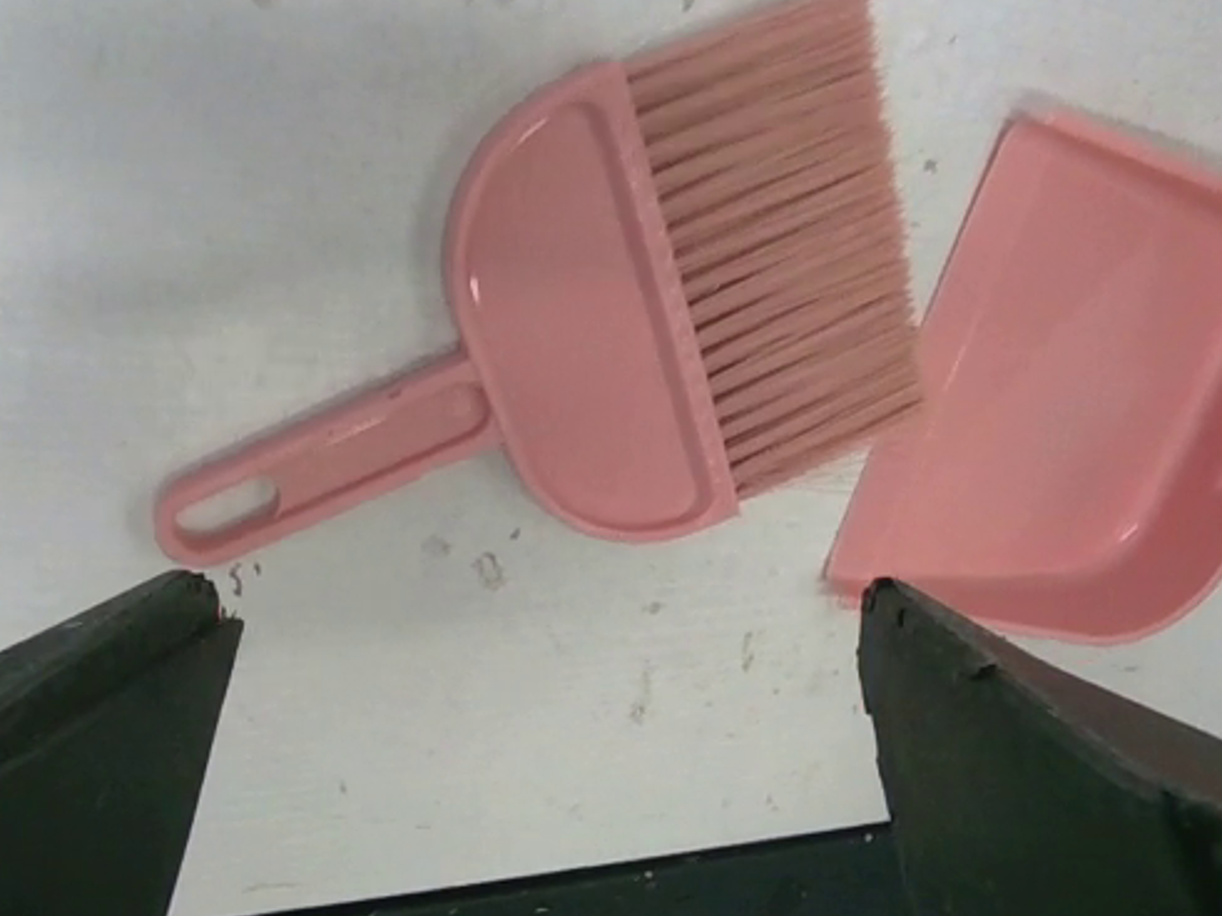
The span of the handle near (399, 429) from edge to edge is 0.023 meters.
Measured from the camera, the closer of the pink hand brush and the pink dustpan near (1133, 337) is the pink hand brush.
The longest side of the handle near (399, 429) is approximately 0.081 meters.
